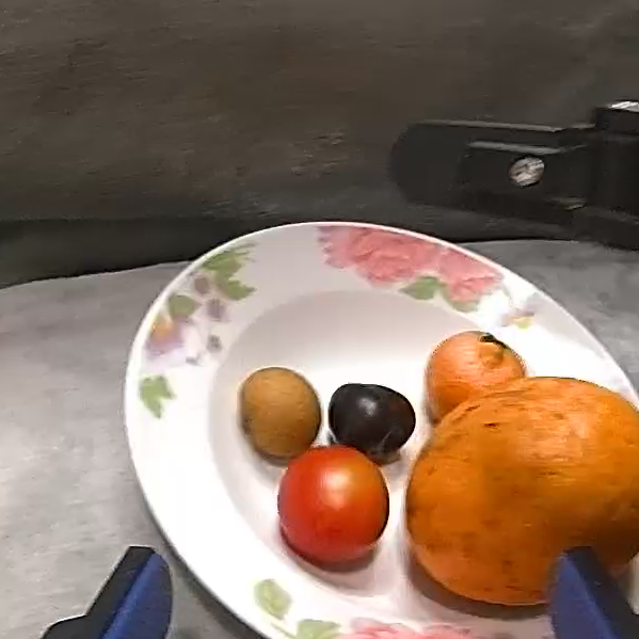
In camera coordinates, the small orange fruit located at (470, 362) has a depth of 21.7 centimetres.
The camera is separated from the red tomato by 16.8 centimetres.
The true width of the red tomato is 2.9 centimetres.
The direct distance between the small orange fruit located at (470, 362) and the red tomato located at (334, 506) works out to 7.6 centimetres.
